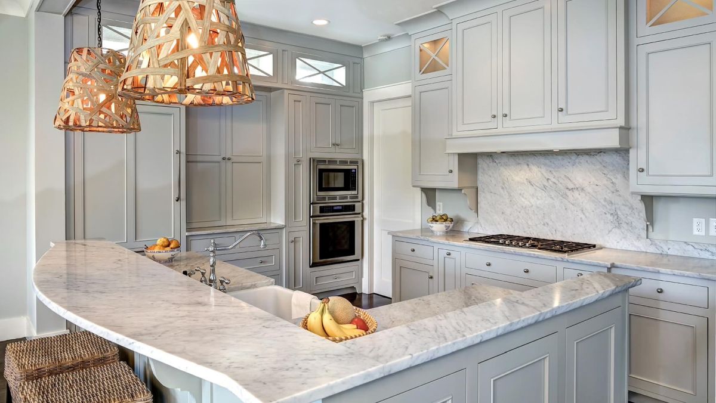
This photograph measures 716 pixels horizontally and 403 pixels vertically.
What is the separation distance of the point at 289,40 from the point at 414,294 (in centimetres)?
278

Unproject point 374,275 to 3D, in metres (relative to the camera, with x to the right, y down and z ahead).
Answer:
(0.18, 0.84, 5.45)

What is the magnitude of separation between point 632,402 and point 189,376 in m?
2.71

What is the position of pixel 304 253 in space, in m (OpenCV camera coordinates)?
(-0.56, 0.54, 5.00)

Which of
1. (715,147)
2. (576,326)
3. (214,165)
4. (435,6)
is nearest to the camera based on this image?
(576,326)

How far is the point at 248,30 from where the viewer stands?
15.0ft

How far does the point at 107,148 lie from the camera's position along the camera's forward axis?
380 cm

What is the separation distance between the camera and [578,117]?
3215 mm

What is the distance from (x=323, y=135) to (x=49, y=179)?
2.54 metres

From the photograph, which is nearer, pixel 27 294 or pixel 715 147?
pixel 715 147

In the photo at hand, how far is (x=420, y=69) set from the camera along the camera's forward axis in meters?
4.44

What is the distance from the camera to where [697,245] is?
3.01 metres

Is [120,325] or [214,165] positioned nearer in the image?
[120,325]

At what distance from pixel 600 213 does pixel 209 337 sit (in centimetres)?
319

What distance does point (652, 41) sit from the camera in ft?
9.51

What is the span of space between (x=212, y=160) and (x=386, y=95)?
6.32ft

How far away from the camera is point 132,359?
7.41ft

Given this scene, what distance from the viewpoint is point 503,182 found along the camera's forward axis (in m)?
4.12

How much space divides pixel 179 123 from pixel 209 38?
298 cm

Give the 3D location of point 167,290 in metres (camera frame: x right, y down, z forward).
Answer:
(-0.60, 0.28, 1.52)

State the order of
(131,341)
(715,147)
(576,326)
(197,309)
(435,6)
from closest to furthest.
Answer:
(131,341), (197,309), (576,326), (715,147), (435,6)

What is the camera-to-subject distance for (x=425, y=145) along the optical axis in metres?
4.38

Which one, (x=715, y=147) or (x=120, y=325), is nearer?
(x=120, y=325)
